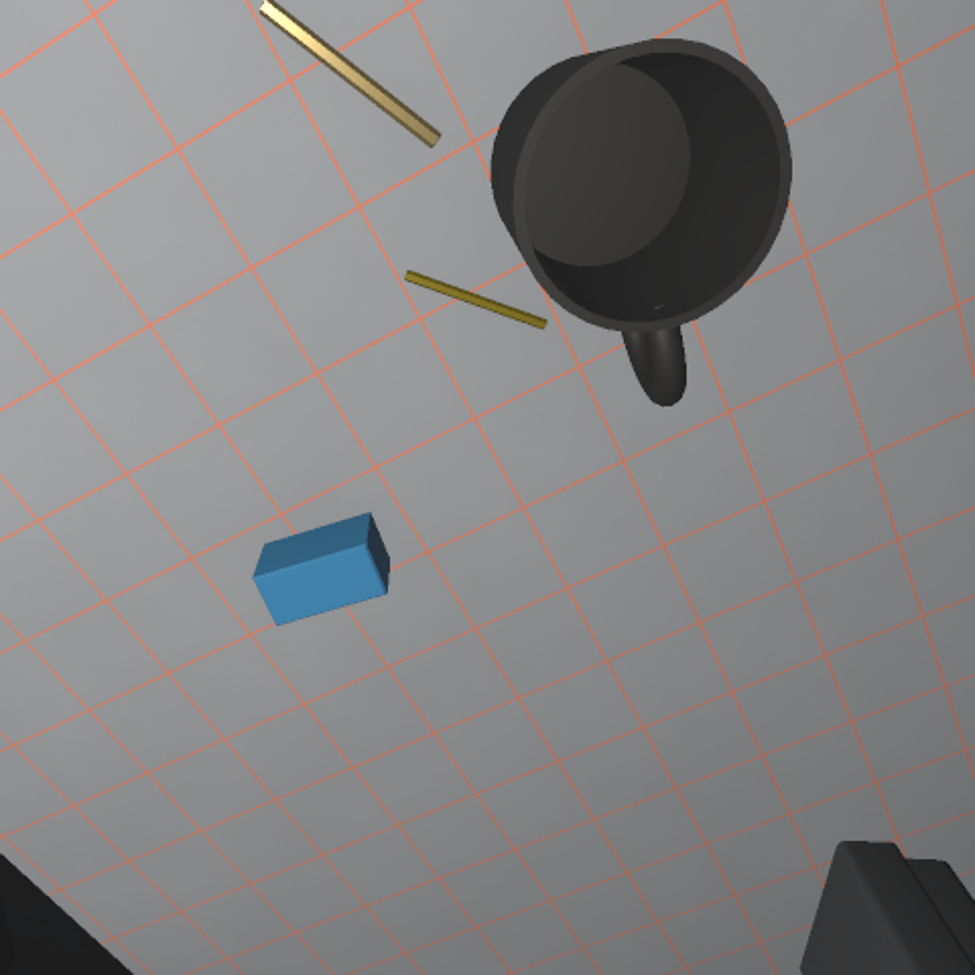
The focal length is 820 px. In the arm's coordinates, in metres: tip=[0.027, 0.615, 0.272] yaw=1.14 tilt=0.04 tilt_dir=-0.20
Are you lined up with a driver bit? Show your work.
Driver bit: pixel (474, 299)
Going straight down, the gripper lands at: (422, 331)
Gap right in the picture ≈ 0.019 m
Gap up in the picture ≈ 0.013 m
Picture right, in the arm's axes = (cos(yaw), sin(yaw)) = (cos(1.14), sin(1.14)) = (0.418, 0.909)
Picture up, in the arm's axes = (-sin(yaw), cos(yaw)) = (-0.909, 0.418)
Move = gap right * picture right + gap up * picture up = 0.019 * (0.418, 0.909) + 0.013 * (-0.909, 0.418) = (-0.004, 0.023) m
New position = tip + move = (0.027, 0.615) + (-0.004, 0.023) = (0.023, 0.638) m
Length of the move = sqrt((-0.004)^2 + 0.023^2) = 0.023 m
Lined up (within 0.02 m)? 0.023 >= 0.02, so no
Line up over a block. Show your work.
Block: pixel (323, 569)
Going straight down, the gripper lands at: (422, 331)
Gap right in the picture ≈ -0.037 m
Gap up in the picture ≈ -0.091 m
Picture right, in the arm's axes = (cos(yaw), sin(yaw)) = (cos(1.14), sin(1.14)) = (0.418, 0.909)
Picture up, in the arm's axes = (-sin(yaw), cos(yaw)) = (-0.909, 0.418)
Move = gap right * picture right + gap up * picture up = -0.037 * (0.418, 0.909) + (-0.091) * (-0.909, 0.418) = (0.067, -0.072) m
New position = tip + move = (0.027, 0.615) + (0.067, -0.072) = (0.094, 0.543) m
Length of the move = sqrt(0.067^2 + (-0.072)^2) = 0.098 m
Lined up before the move (within 0.02 m)? 0.098 >= 0.02, so no
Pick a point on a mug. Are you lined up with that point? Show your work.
Mug: pixel (644, 191)
Going straight down, the gripper lands at: (422, 331)
Gap right in the picture ≈ 0.078 m
Gap up in the picture ≈ 0.053 m
Picture right, in the arm's axes = (cos(yaw), sin(yaw)) = (cos(1.14), sin(1.14)) = (0.418, 0.909)
Picture up, in the arm's axes = (-sin(yaw), cos(yaw)) = (-0.909, 0.418)
Move = gap right * picture right + gap up * picture up = 0.078 * (0.418, 0.909) + 0.053 * (-0.909, 0.418) = (-0.016, 0.093) m
New position = tip + move = (0.027, 0.615) + (-0.016, 0.093) = (0.011, 0.708) m
Length of the move = sqrt((-0.016)^2 + 0.093^2) = 0.094 m
Lined up (within 0.02 m)? 0.094 >= 0.02, so no
